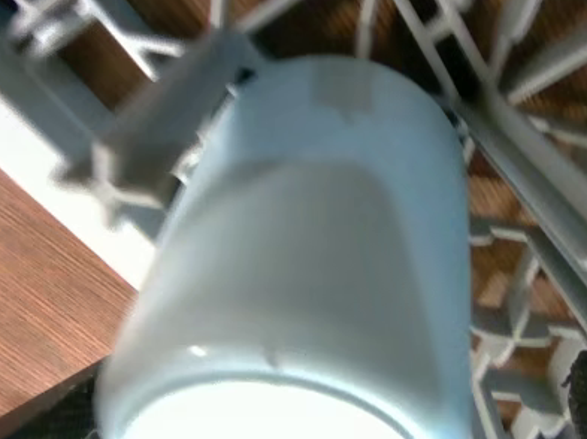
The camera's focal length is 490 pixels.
I need the offset from my fingertips to the blue cup at (309,268) along my own left/right, up/down and forward/back axes. Round it. Reply in plain English.
Answer: 1cm to the left, 3cm up and 1cm back, gripper frame.
